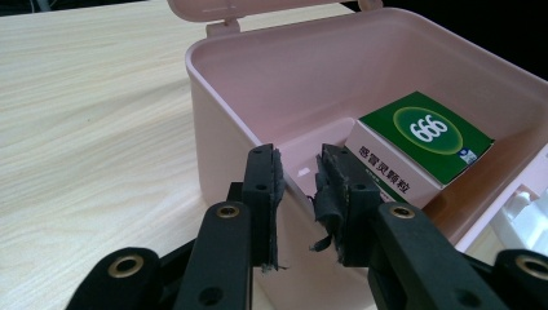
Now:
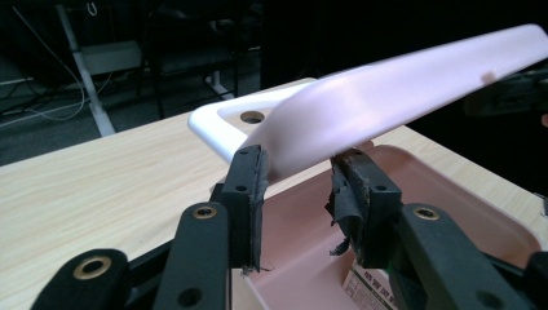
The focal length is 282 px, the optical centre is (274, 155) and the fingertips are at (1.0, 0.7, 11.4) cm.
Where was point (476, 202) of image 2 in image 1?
[497, 67]
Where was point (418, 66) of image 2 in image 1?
out of view
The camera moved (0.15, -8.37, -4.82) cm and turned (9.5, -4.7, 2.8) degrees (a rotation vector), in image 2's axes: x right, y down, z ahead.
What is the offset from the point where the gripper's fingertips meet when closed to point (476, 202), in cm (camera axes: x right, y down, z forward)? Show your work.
Match in image 1: (497, 67)
Lens distortion: small
With the camera's turn undone = (497, 67) rotated by (-9.5, 4.7, -2.8) degrees = (523, 100)
Parallax in y = 100 − 202 = -102 px
Pixels from centre = 100 − 155 = -55 px
Depth = (focal length × move down − pixels from centre × move ahead) / parallax = (282 × (-8.37) − (-55) × (-4.82)) / (-102) = (-2360.34 − 265.1) / (-102) = -2625.44 / (-102) = 25.7 cm
Right of the camera ≈ 18.7 cm
Down from the camera ≈ 4.3 cm
From the fingertips = (right, down, depth) − fingertips = (18.7, 4.3, 25.7) − (1.0, 0.7, 11.4) = (17.7, 3.6, 14.3) cm
Would the fingertips close on that exact spot? no
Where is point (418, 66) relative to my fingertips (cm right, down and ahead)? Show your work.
Match in image 1: out of view, so can't triangulate
Depth by eye ≈ 11.9 cm
Right of the camera = (x − centre x) × depth / focal length = (418 − 274) × 11.9 / 282 = 6.1 cm
Down from the camera = (y − centre y) × depth / focal length = (66 − 155) × 11.9 / 282 = -3.8 cm
From the fingertips = (right, down, depth) − fingertips = (6.1, -3.8, 11.9) − (1.0, 0.7, 11.4) = (5.1, -4.5, 0.5) cm
Would the fingertips close on that exact spot? no
